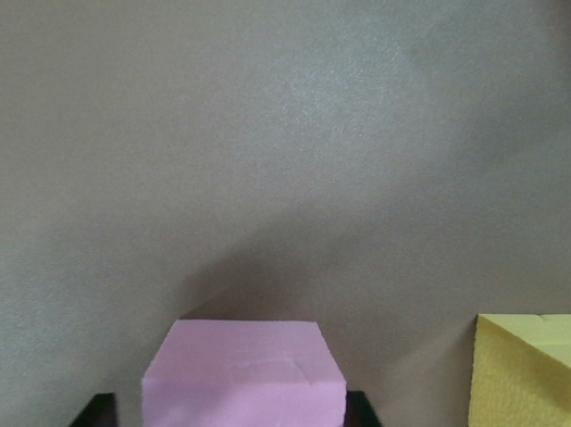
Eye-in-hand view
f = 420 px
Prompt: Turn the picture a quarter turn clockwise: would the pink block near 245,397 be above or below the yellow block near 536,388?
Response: Above

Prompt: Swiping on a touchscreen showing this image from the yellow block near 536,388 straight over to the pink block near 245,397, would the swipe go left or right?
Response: Left

